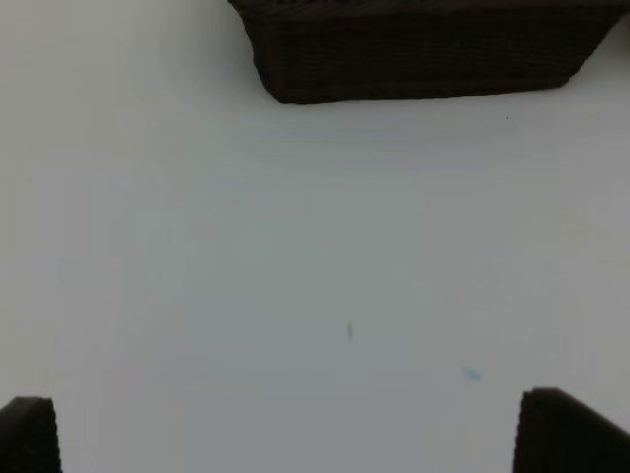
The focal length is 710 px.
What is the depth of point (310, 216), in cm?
47.7
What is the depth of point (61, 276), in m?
0.44
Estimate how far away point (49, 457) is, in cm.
11.8
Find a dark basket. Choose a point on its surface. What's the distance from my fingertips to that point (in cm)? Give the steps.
Where the fingertips would meet: at (286, 416), depth ~ 12.4 cm
Dark basket: at (411, 52), depth ~ 49.2 cm
Forward = object depth - fingertip depth = 49.2 - 12.4 = 36.8 cm
Right of the fingertips ~ 9.7 cm
Down from the fingertips ~ -16.2 cm
Straight-line distance = sqrt(forward**2 + right**2 + down**2) = sqrt(36.8**2 + 9.7**2 + (-16.2)**2) = 41.4 cm
